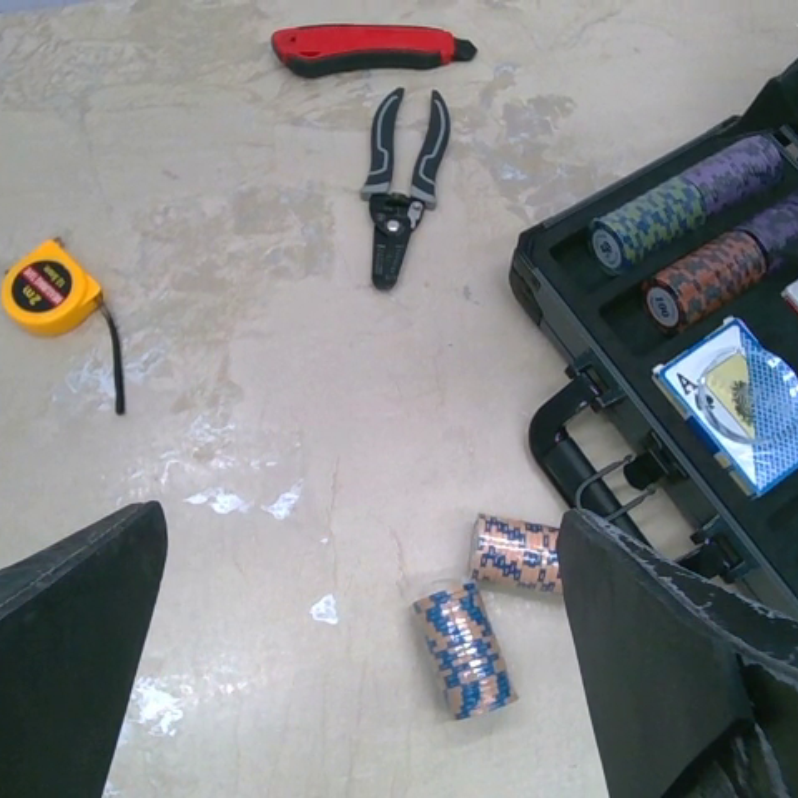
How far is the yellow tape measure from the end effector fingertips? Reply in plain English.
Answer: About 0.409 m straight-line.
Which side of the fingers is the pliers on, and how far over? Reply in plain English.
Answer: That's 0.006 m to the right.
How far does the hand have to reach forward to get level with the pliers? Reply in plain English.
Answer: Still 0.372 m.
